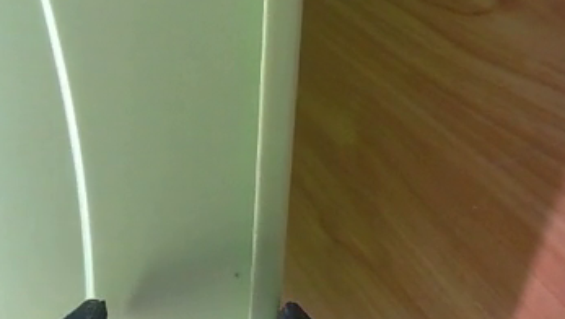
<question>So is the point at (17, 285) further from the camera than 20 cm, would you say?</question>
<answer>No.</answer>
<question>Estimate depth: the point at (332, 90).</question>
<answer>27.0 cm.</answer>
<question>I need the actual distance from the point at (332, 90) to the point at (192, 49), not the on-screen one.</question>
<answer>14.1 cm.</answer>
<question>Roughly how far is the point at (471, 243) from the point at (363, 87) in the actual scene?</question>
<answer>6.9 cm.</answer>
